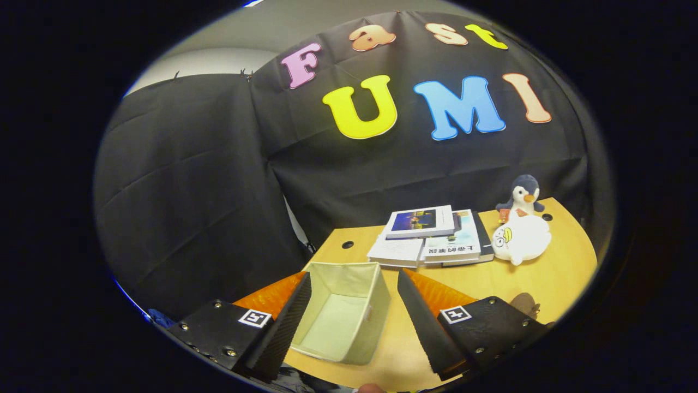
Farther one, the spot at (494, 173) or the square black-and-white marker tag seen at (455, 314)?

the spot at (494, 173)

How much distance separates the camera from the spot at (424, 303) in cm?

8.8 centimetres

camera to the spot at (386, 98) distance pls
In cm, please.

61.6 centimetres

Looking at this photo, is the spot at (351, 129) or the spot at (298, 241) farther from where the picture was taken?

the spot at (298, 241)

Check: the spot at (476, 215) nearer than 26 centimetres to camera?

no

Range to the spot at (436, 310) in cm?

7.8 centimetres

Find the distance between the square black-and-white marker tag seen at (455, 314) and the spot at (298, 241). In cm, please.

114.2 centimetres

